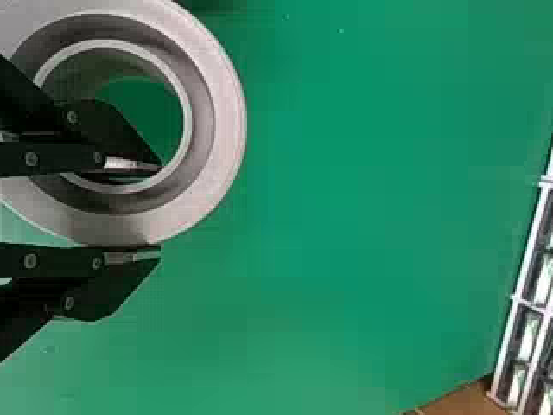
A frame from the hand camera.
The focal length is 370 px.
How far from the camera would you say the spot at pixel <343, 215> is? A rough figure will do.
It's roughly 32 centimetres from the lens.
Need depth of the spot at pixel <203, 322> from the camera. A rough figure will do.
I'd estimate 29 centimetres.
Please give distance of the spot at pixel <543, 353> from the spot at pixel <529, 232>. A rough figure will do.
Estimated: 16 centimetres.
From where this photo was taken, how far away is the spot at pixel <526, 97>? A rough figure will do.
Roughly 40 centimetres from the viewpoint.
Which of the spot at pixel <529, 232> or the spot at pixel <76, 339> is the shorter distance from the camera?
It looks like the spot at pixel <76, 339> is nearer.
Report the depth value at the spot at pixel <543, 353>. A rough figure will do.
The spot at pixel <543, 353> sits about 45 centimetres away.
